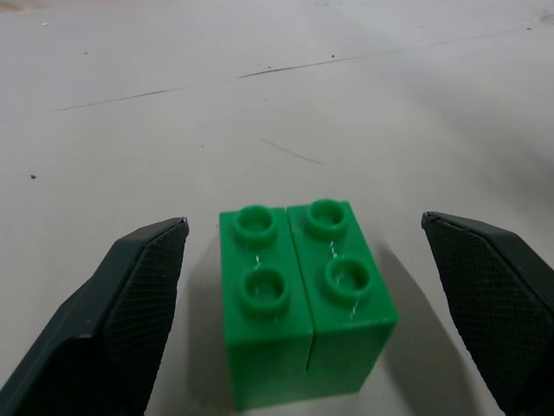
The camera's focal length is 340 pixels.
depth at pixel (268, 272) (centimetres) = 7
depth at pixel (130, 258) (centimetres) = 7
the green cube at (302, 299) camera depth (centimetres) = 7
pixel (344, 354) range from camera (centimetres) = 8
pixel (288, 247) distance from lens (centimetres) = 8
